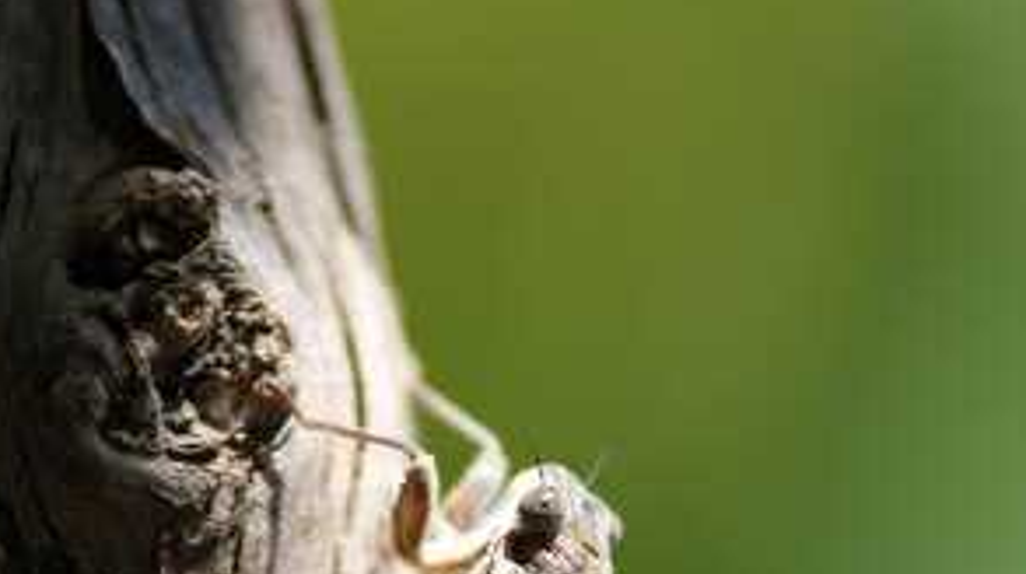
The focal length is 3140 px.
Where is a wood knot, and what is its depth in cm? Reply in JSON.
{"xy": [169, 327], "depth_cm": 13.6}
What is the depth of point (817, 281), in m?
0.213
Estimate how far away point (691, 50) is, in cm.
21.2
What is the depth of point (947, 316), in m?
0.215
